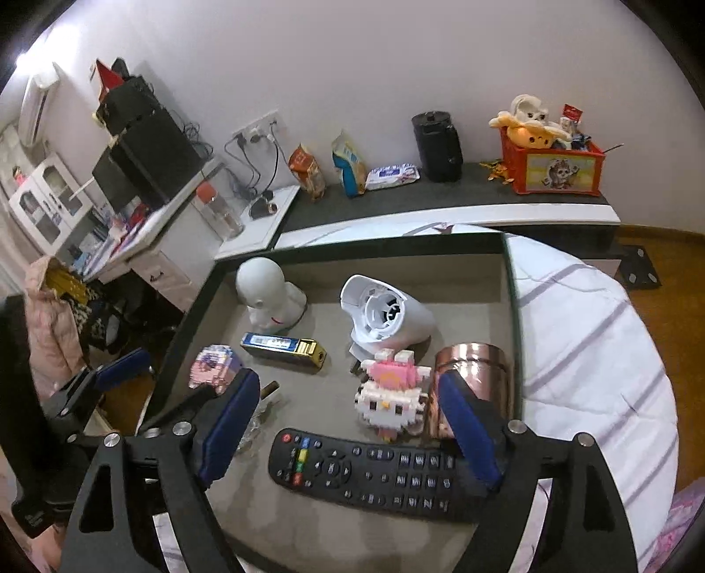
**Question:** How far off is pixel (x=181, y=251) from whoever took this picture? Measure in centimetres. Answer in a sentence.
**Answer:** The z-distance from the camera to pixel (x=181, y=251) is 87.7 cm.

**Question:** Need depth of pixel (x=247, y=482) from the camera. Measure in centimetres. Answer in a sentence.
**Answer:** Along the camera's viewing axis, pixel (x=247, y=482) is 17.5 cm out.

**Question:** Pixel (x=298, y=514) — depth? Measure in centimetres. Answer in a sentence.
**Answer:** In this image, the depth of pixel (x=298, y=514) is roughly 14.8 cm.

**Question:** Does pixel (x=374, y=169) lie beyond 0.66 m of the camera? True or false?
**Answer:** true

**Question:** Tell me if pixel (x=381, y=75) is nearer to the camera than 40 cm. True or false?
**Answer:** false

